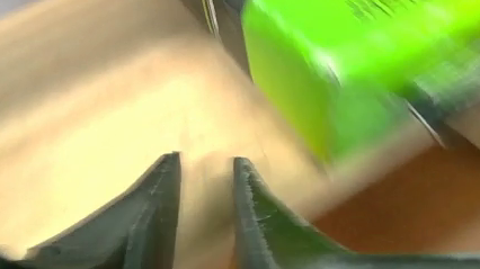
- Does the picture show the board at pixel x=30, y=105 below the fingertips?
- no
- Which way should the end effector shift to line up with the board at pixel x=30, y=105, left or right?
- left
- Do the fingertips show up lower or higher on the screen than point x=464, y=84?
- lower
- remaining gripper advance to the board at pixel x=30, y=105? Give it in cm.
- 5.4 cm
